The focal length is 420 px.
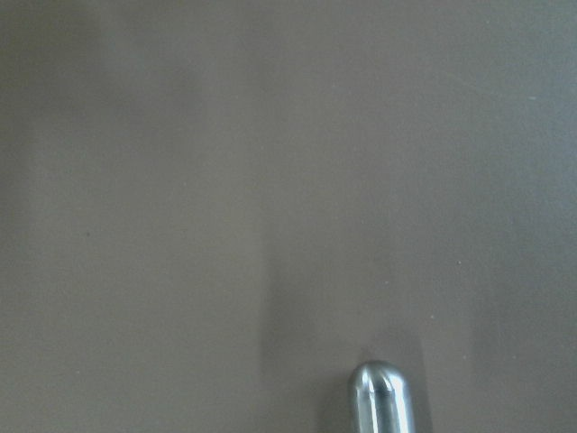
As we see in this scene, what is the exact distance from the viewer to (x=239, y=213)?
0.194 meters

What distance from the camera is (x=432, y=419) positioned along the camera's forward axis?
181 mm

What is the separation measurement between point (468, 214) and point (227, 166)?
0.371ft

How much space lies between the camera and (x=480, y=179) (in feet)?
0.634

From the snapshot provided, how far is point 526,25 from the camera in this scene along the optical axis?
202mm

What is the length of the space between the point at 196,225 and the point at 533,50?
181 mm

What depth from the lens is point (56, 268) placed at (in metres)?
0.193

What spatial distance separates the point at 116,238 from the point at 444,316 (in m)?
0.153

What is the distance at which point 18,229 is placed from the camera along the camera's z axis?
19.5 cm

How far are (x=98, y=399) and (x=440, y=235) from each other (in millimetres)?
169

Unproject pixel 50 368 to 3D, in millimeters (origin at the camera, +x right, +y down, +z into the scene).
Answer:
(-107, 67, 187)

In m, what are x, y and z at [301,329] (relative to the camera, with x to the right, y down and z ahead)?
(0.006, 0.049, 0.187)

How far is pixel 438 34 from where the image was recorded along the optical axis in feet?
0.664

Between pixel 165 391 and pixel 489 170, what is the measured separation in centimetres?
17.7

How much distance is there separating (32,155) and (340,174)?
0.483 ft

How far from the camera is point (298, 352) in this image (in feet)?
0.610

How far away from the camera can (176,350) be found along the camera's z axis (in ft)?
0.613

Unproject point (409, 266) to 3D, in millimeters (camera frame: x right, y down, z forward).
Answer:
(54, 21, 189)
